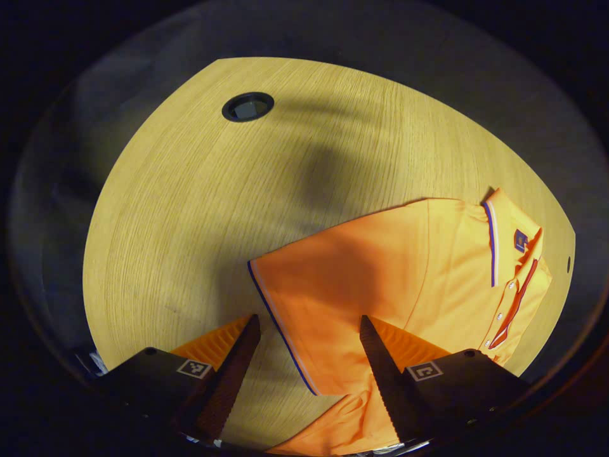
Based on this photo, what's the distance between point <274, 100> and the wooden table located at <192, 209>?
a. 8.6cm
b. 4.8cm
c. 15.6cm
c.
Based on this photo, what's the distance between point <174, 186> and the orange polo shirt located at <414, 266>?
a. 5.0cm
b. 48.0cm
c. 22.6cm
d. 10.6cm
c.
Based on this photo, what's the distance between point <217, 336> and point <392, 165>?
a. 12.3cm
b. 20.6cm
b.
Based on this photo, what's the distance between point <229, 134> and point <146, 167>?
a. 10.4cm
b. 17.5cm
a.
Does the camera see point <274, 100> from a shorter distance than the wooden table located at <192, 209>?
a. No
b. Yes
a.
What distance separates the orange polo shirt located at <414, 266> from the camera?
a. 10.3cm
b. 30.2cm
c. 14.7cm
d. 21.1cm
c.
